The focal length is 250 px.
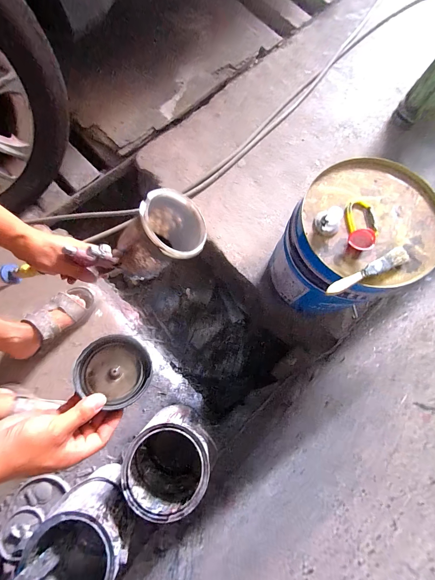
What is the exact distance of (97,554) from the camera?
0.574 meters

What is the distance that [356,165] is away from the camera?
494mm

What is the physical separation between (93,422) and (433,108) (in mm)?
1313

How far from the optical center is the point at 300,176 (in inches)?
35.27

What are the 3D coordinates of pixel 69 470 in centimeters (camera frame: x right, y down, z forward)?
(-38.6, 47.2, 65.6)

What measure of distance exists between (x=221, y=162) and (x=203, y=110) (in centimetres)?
24.8

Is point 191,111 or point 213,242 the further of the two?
point 191,111

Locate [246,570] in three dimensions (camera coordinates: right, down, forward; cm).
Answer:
(4.2, 40.0, 35.7)

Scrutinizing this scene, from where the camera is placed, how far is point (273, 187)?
0.895 m

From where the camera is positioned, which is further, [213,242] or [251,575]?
[213,242]

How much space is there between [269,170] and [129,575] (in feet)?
4.039

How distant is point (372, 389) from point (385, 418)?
7.9cm

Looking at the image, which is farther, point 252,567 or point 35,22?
point 35,22

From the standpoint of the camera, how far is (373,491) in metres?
0.300

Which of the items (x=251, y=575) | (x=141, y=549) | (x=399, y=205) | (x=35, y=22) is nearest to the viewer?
(x=251, y=575)

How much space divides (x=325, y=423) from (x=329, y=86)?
123.3 centimetres

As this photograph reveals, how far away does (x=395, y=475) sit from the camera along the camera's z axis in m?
0.297

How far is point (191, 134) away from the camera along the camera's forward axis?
94.6cm

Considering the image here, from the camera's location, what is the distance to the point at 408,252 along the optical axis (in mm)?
445

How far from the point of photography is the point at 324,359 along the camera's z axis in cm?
73.5

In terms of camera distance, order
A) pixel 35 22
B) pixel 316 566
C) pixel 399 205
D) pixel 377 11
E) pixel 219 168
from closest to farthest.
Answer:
pixel 316 566, pixel 399 205, pixel 35 22, pixel 219 168, pixel 377 11

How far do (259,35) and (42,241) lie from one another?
51.74 inches

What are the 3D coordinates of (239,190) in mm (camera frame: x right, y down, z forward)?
(79, -355, 895)
